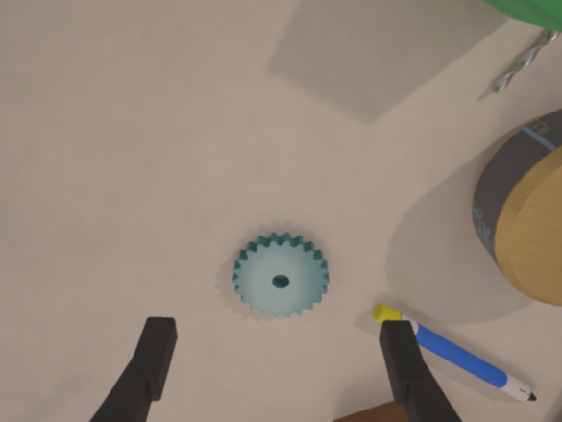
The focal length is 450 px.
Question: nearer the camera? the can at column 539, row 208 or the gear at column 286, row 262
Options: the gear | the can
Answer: the can

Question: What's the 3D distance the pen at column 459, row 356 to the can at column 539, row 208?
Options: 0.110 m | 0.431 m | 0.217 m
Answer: 0.110 m

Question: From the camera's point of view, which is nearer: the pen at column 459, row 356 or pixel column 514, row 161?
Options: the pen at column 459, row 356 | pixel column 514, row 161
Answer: pixel column 514, row 161

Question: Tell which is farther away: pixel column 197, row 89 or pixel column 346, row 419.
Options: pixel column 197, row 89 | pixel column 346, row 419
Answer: pixel column 346, row 419

